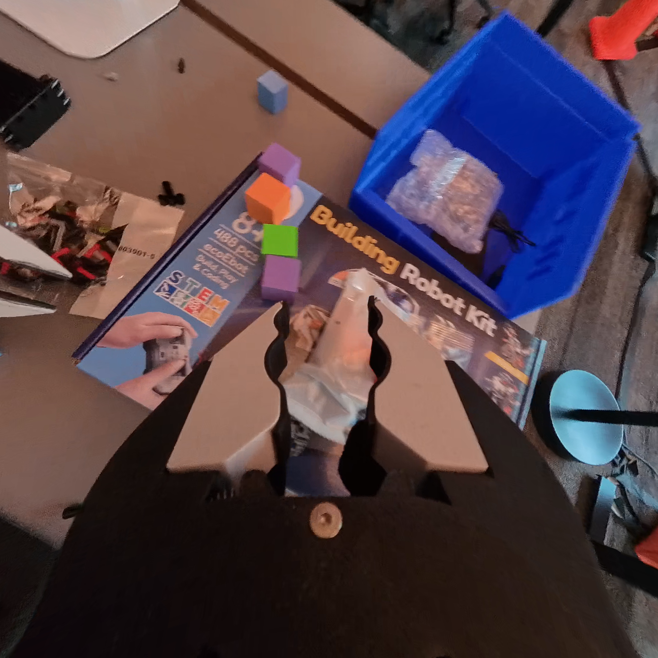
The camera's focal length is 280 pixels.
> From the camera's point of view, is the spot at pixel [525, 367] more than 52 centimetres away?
no
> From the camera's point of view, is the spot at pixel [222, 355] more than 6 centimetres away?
yes
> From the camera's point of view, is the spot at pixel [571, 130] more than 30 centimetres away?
yes
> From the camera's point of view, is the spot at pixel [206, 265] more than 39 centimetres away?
no
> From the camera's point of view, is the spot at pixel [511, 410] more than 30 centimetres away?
no
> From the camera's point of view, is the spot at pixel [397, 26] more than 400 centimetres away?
no
